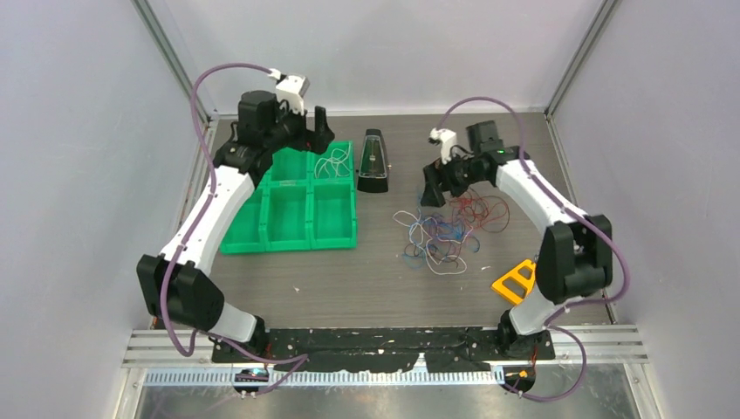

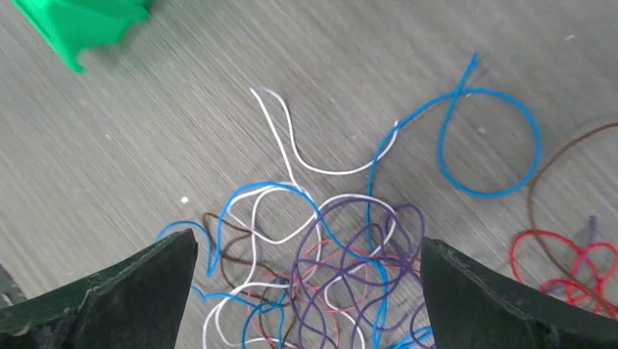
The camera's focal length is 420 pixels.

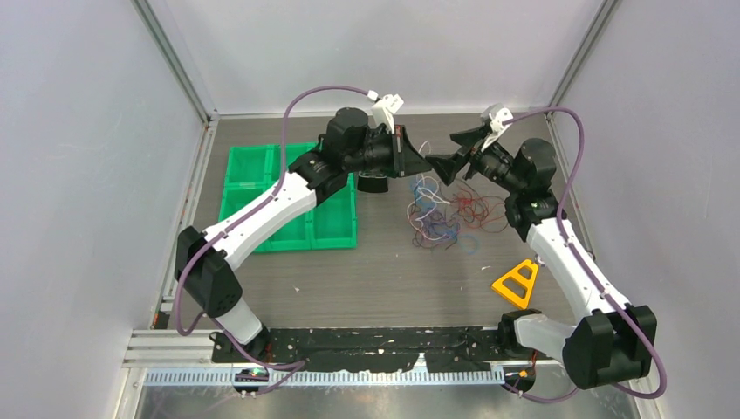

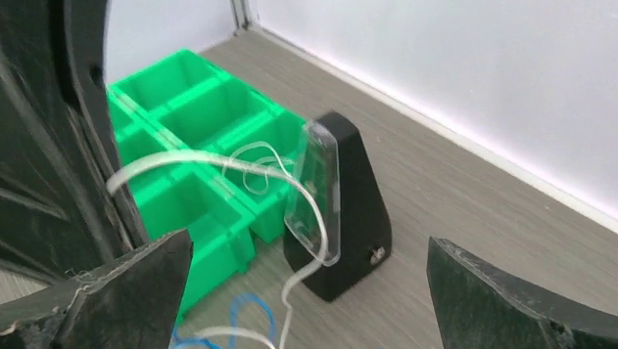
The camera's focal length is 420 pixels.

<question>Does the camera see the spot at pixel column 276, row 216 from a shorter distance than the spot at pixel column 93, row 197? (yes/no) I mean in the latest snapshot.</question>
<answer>No.</answer>
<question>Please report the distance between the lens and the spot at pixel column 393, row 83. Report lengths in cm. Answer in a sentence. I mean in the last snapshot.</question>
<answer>The estimated depth of the spot at pixel column 393, row 83 from the camera is 70.7 cm.</answer>
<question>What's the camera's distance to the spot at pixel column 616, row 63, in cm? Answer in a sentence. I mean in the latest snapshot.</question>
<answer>The z-distance from the camera to the spot at pixel column 616, row 63 is 43.8 cm.</answer>
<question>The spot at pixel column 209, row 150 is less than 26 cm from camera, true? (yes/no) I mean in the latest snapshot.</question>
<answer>No.</answer>
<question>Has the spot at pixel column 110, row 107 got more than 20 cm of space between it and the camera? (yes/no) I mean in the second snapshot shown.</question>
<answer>Yes.</answer>
